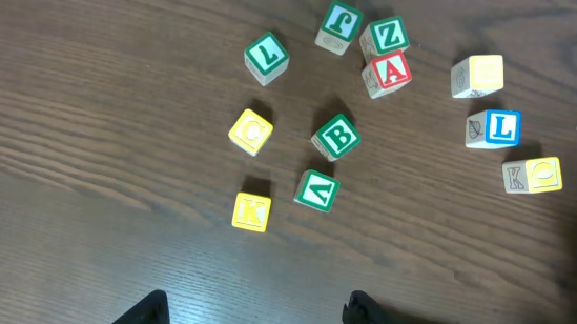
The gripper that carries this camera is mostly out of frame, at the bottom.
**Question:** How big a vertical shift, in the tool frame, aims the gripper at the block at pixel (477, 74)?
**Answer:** Target offset 0.03 m up.

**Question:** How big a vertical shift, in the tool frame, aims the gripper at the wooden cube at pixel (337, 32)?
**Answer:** Target offset 0.06 m up.

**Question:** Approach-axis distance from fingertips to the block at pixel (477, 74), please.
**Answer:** Around 0.24 m to go.

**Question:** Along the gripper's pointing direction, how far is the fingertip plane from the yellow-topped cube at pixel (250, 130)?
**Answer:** Still 0.22 m.

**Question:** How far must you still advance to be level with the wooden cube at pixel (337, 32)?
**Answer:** Roughly 0.26 m ahead of the tips.

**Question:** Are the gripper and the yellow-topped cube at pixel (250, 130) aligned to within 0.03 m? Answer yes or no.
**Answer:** Yes.

